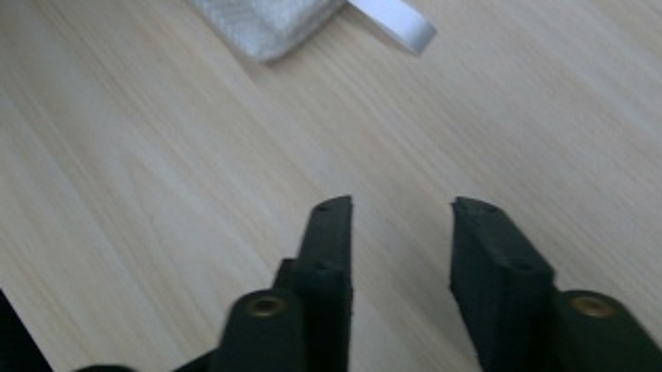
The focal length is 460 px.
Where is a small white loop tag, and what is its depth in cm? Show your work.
Pixel: (391, 17)
Endpoints: (380, 28), (401, 3)
Apparent span = sqrt((401 - 380)**2 + (28 - 3)**2) = 33 px
Actual span ~ 1.1 cm
Depth = focal length * actual span / apparent span = 460 * 1.1 / 33 = 15.3 cm
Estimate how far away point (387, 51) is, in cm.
14.9
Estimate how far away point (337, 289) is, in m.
0.074
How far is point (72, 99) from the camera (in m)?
0.168
